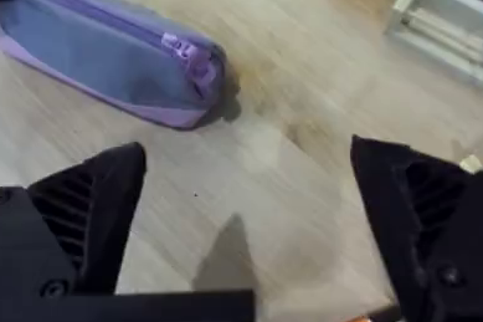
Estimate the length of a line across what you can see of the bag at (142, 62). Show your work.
Physical size ≈ 18.1 cm
Endpoints: (9, 1), (219, 98)
Size in pixels = √((219 - 9)² + (98 - 1)²) = 231 px
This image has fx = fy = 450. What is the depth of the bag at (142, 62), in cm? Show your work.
Depth = focal length × physical size / size in pixels = 450 × 18.1 / 231 = 35.3 cm
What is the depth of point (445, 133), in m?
0.37
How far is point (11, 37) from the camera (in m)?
0.38
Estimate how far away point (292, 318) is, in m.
0.33
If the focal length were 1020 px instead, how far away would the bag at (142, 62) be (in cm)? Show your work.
Depth = focal length × physical size / size in pixels = 1020 × 18.1 / 231 = 79.9 cm
